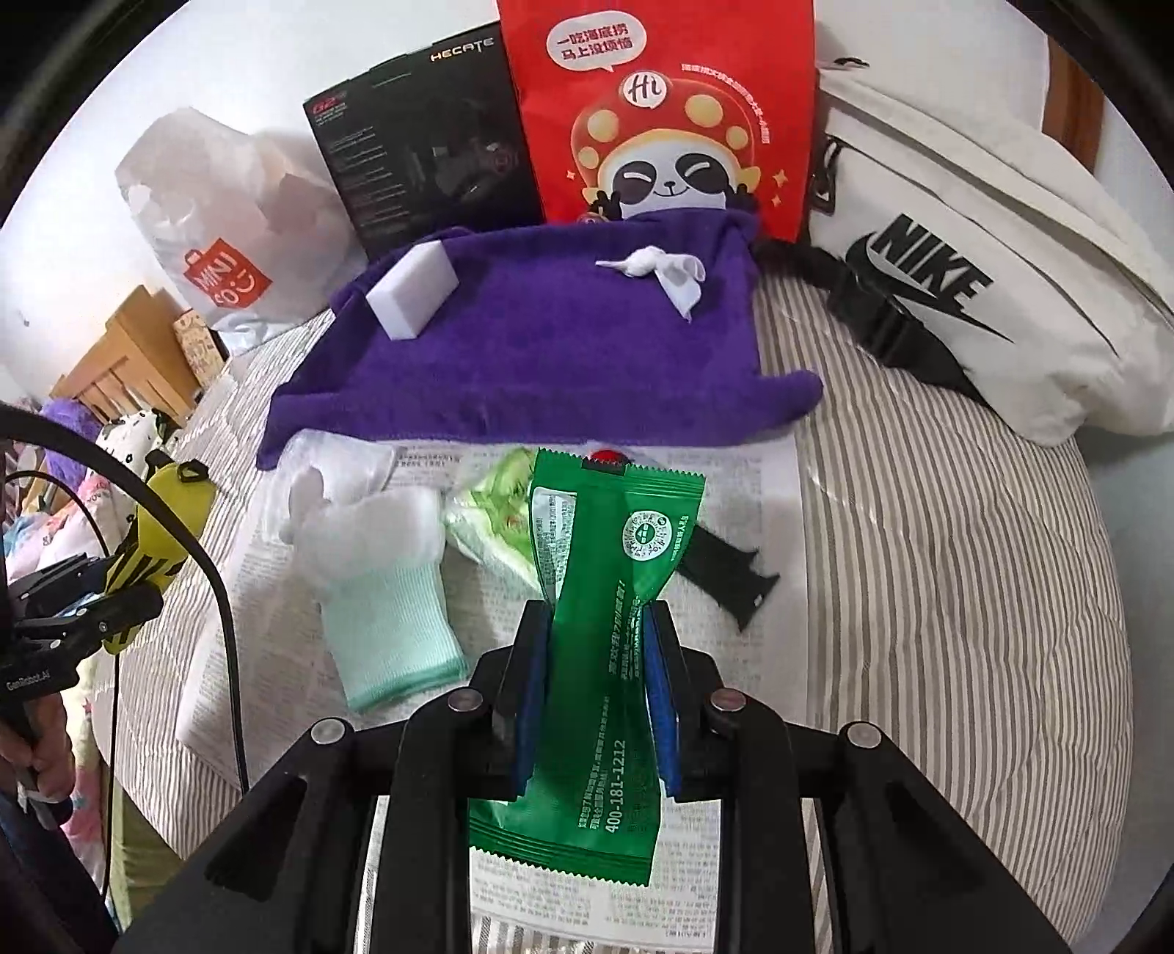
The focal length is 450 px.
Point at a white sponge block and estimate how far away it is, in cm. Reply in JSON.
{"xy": [413, 292], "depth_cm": 31.8}
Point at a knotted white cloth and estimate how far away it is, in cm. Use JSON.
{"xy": [661, 272], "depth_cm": 31.9}
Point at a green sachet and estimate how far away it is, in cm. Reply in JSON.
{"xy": [595, 661], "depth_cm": 11.4}
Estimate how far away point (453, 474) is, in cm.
26.1
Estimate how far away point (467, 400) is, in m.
0.245
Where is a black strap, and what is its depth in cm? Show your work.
Pixel: (727, 573)
Edge pixels: (706, 593), (745, 550)
Span in the image = √((745 − 706)² + (593 − 550)²) = 58 px
Real span ≈ 2.8 cm
Depth = focal length × real span / span in the image = 450 × 2.8 / 58 = 21.7 cm
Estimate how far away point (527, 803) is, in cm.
9.4
